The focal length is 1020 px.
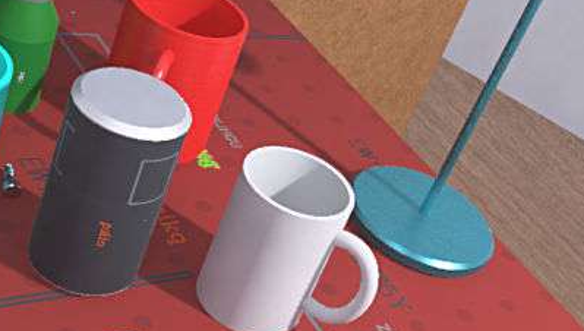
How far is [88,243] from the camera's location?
1.896ft

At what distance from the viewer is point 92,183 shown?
1.828ft

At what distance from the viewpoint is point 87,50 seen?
0.835m

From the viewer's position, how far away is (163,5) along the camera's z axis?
0.758 meters

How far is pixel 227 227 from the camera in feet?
1.991

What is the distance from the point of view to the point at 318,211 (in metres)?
0.643

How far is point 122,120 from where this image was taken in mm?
542

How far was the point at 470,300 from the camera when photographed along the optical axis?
2.415 feet
